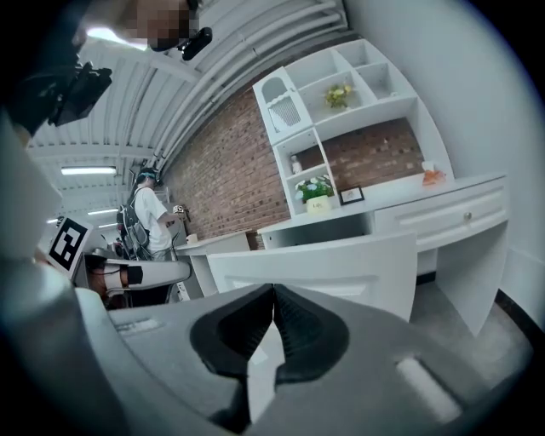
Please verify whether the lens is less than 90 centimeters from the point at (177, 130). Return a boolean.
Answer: False
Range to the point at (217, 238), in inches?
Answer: 41.7 inches
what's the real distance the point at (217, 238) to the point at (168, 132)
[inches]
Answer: 77.2 inches
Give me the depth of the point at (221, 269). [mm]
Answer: 258 millimeters
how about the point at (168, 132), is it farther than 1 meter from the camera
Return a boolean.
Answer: True
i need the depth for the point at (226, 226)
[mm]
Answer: 1556 millimeters
